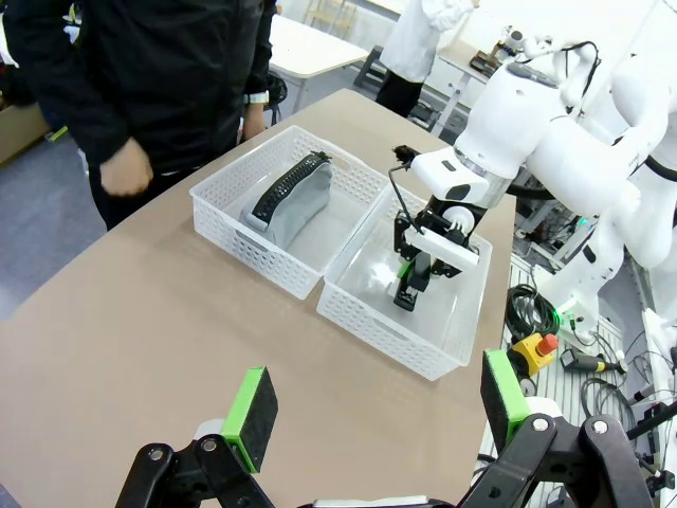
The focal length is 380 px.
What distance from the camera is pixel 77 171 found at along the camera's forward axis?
5.366 feet

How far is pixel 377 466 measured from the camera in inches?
15.87

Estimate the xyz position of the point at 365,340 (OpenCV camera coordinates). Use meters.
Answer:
(0.035, 0.108, 0.511)

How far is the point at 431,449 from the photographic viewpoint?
440 mm

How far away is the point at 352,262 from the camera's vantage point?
60.3cm

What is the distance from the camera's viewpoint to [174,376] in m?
0.391

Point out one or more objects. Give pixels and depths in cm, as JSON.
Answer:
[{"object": "brown tabletop", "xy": [126, 349], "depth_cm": 38.7}]

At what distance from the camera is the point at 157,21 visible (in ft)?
1.417

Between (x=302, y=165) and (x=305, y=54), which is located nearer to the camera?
(x=302, y=165)

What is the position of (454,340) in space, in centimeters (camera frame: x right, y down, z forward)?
(16.5, 11.5, 52.7)

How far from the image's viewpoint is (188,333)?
43.1 centimetres

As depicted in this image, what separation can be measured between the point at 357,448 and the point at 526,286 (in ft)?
2.278

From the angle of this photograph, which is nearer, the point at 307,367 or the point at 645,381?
the point at 307,367

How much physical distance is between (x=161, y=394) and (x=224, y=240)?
0.227 metres

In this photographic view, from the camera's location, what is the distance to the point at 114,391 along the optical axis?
0.351 meters

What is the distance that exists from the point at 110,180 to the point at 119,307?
0.783 ft

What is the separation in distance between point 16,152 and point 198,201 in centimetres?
197.1

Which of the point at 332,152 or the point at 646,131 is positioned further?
the point at 332,152
